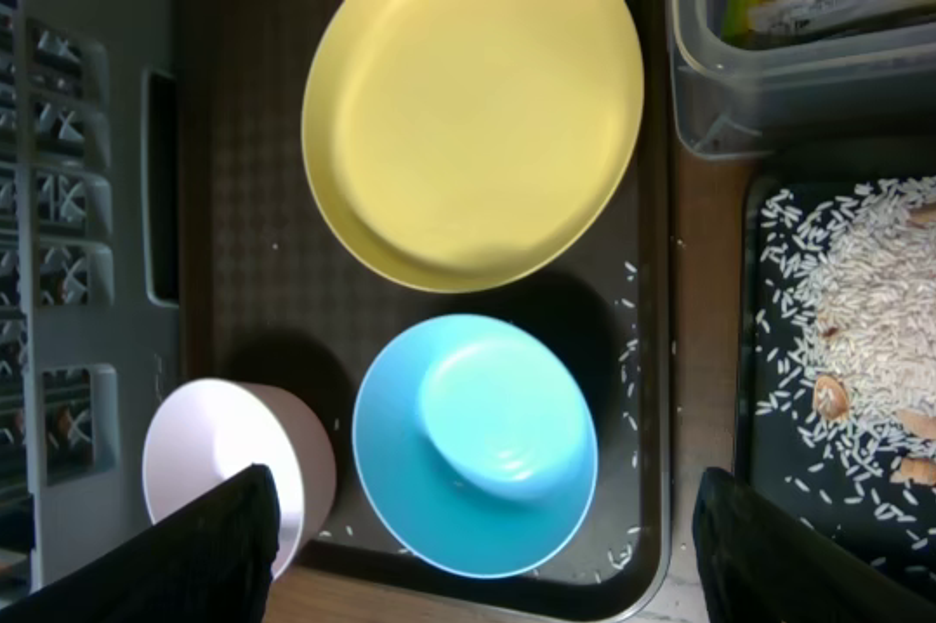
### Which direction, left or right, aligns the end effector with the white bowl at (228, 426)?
Hmm, left.

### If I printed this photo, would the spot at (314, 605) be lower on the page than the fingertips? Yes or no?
Yes.

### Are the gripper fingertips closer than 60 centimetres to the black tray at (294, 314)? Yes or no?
Yes.

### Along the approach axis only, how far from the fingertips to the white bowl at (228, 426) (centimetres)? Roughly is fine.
21 centimetres in the pointing direction.

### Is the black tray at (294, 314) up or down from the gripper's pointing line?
Shift down.

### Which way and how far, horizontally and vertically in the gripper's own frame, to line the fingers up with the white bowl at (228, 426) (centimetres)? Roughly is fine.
You'd move 16 centimetres to the left and 14 centimetres down.

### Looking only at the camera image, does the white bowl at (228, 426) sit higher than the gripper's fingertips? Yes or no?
Yes.

